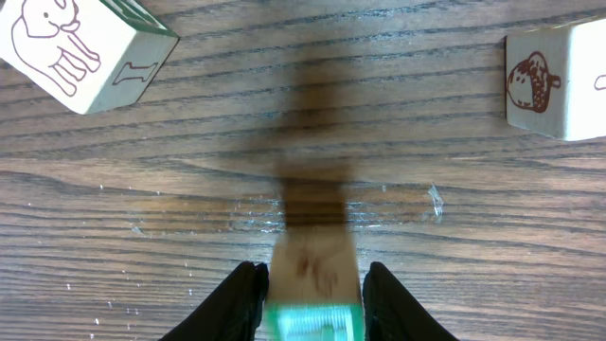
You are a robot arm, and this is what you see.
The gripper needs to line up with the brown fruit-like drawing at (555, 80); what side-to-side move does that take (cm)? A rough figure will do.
Right by 7 cm
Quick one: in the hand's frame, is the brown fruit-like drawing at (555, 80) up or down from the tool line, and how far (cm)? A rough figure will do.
Up by 6 cm
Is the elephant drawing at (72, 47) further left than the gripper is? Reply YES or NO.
YES
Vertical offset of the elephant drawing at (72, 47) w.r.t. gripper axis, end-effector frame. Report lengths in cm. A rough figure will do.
Up by 7 cm
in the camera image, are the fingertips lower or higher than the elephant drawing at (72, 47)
Lower
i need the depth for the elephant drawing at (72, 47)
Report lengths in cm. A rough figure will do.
About 8 cm
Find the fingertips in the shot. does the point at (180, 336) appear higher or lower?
Lower
